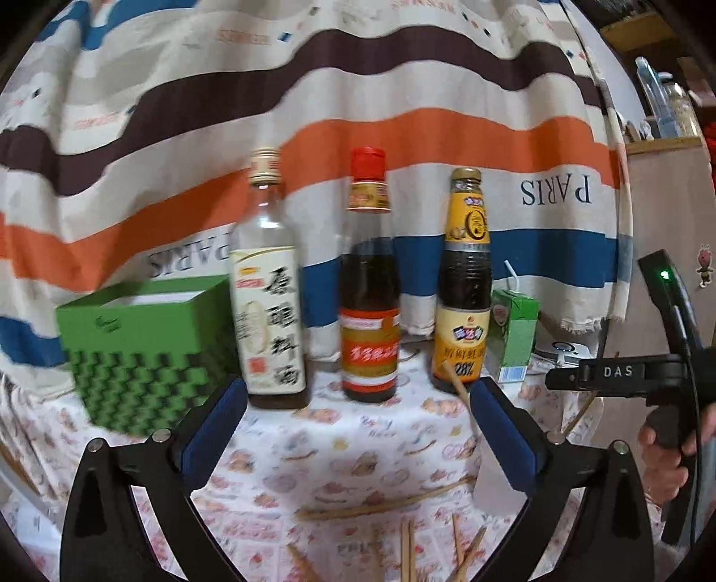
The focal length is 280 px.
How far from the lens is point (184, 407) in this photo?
184mm

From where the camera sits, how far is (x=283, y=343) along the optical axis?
0.244m

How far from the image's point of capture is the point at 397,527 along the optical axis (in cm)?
23.7

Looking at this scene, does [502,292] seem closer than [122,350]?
No

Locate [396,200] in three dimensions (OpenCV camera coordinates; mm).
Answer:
(44, -109, 288)

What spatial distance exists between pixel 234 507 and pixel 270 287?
27.8 centimetres

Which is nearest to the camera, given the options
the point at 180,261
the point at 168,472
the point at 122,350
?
the point at 168,472

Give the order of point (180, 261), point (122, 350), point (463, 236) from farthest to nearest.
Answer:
point (180, 261), point (463, 236), point (122, 350)

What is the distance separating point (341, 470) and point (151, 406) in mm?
201

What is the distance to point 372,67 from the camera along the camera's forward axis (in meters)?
0.239

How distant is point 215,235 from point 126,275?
13.3 centimetres

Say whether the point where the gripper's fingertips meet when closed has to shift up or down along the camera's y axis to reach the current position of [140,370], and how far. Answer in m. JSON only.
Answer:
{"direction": "down", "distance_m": 0.024}

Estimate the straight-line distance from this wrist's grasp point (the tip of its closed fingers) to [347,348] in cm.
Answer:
14.2

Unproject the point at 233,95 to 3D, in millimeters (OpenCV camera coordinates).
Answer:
(-139, -231, 225)

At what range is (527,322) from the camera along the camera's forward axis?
27.8 cm

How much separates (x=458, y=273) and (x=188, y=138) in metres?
0.315

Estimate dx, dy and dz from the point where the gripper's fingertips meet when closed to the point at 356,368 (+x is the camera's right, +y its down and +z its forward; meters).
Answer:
(0.000, 0.035, 0.138)

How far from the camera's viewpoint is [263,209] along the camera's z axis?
0.227 m

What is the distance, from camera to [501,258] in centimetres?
31.9

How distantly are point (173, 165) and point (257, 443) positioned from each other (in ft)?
0.966

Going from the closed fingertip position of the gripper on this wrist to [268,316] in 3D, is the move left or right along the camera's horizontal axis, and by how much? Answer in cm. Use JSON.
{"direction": "left", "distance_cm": 7.8}

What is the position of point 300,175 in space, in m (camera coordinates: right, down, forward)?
(-0.055, -0.121, 0.248)

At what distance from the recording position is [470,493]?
0.276 meters

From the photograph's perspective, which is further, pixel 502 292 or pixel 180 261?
pixel 502 292

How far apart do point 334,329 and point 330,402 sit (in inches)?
3.09

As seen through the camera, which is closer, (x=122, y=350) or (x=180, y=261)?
(x=122, y=350)

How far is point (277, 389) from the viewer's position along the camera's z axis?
25.3 centimetres
